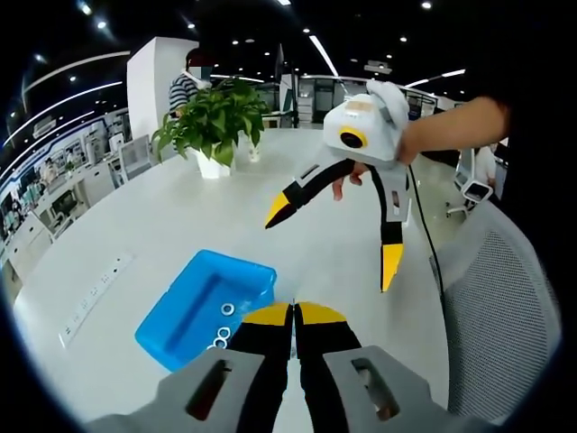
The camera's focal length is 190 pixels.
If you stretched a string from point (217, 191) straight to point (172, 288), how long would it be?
381 millimeters
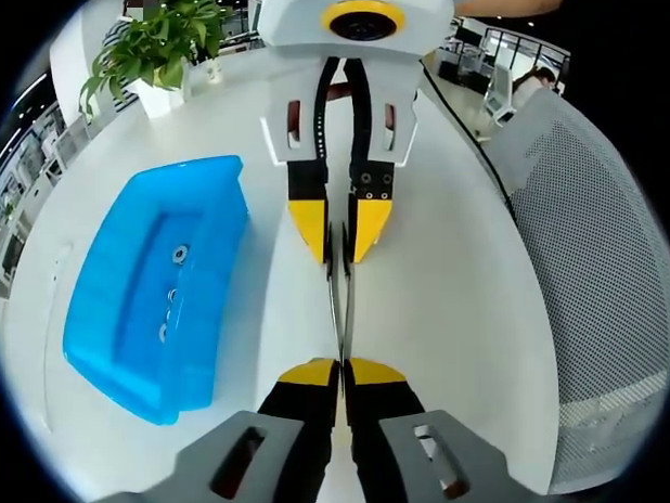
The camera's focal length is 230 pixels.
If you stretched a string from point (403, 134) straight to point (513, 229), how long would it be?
169 millimeters
